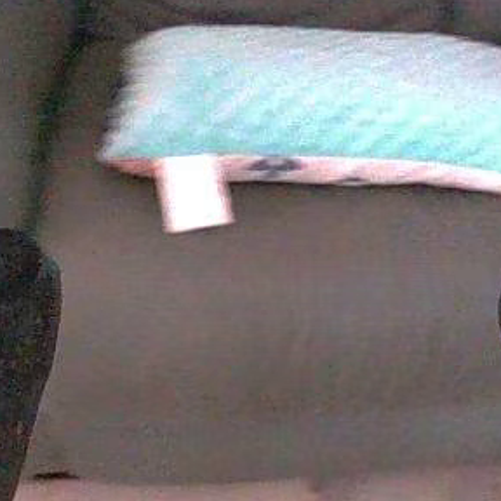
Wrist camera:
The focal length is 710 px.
False or true: the white tag at (193, 199) is not smaller than the pillow at (294, 105) in real life? false
With a single light equally far from each, which of the white tag at (193, 199) or the pillow at (294, 105) would shade a bigger patch of the surface behind it? the pillow
